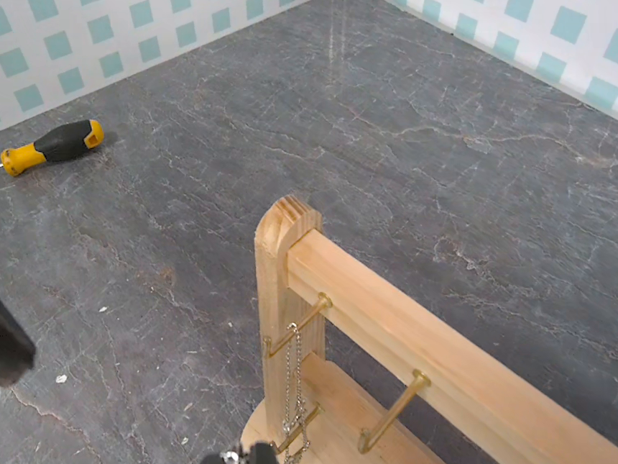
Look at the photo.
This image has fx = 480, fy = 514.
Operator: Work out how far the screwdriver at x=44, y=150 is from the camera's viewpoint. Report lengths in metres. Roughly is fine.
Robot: Approximately 0.48 metres
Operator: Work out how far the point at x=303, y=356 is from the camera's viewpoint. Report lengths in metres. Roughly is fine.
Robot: Approximately 0.25 metres
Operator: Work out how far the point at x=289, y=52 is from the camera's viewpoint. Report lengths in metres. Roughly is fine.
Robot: Approximately 0.63 metres
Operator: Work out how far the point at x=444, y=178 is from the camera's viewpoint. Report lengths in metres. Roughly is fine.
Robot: Approximately 0.48 metres
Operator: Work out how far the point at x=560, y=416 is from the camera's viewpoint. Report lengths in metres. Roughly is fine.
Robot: Approximately 0.15 metres
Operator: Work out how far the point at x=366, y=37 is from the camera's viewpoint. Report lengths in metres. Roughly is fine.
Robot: Approximately 0.65 metres
